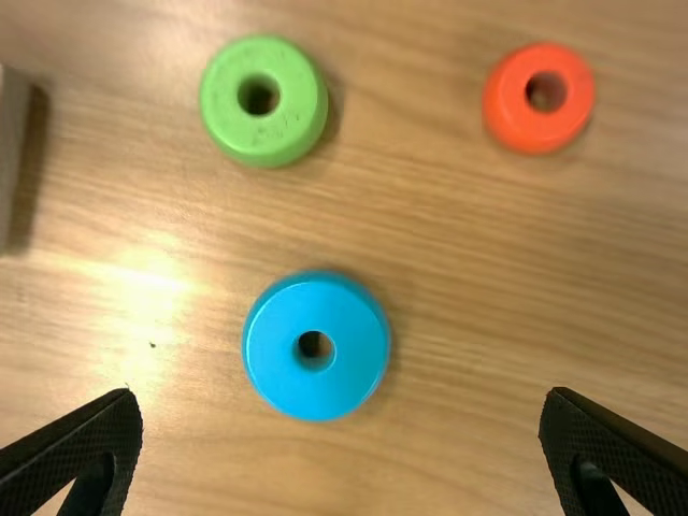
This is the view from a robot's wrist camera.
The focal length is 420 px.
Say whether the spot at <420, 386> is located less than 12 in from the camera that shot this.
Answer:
yes
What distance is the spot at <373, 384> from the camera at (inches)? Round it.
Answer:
about 7 in
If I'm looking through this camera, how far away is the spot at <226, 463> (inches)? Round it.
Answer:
about 8 in
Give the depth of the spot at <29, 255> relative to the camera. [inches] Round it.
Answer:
about 8 in
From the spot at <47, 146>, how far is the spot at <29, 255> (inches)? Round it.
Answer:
about 2 in
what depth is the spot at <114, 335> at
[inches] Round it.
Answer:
about 8 in
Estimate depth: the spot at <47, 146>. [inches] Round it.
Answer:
about 7 in
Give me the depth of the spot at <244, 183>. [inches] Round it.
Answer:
about 7 in
